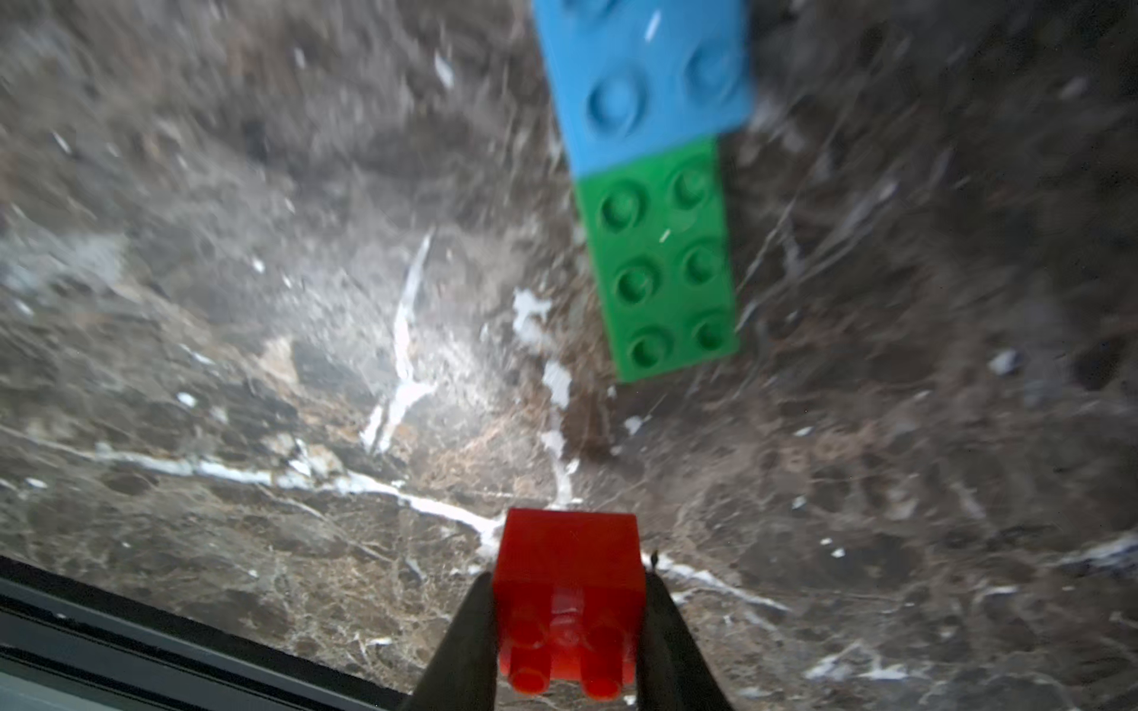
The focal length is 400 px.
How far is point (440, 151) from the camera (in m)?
0.105
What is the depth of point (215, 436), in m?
0.135
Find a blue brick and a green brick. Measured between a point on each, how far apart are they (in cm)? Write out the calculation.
Blue brick: at (646, 63), depth ≈ 6.5 cm
Green brick: at (649, 205), depth ≈ 9.0 cm
Gap in the image plane ≈ 1.4 cm
Depth gap = 9.0 - 6.5 = 2.5 cm
Straight-line distance = √(gap in the image plane² + depth gap²) = √(1.4² + 2.5²) = 2.9 cm
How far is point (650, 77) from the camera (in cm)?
6.6
